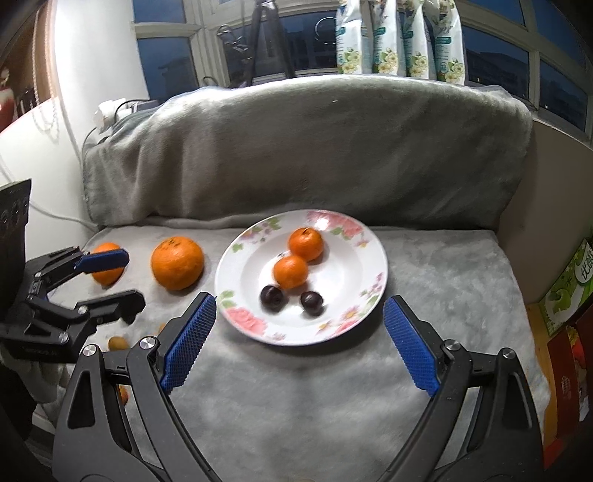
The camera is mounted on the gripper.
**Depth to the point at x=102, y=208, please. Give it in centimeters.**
37.2 centimeters.

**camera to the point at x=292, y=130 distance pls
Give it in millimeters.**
238 millimeters.

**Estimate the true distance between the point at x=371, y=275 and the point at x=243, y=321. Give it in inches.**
5.1 inches.

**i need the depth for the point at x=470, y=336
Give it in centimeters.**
15.6 centimeters.

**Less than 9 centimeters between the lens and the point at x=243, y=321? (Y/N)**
N.

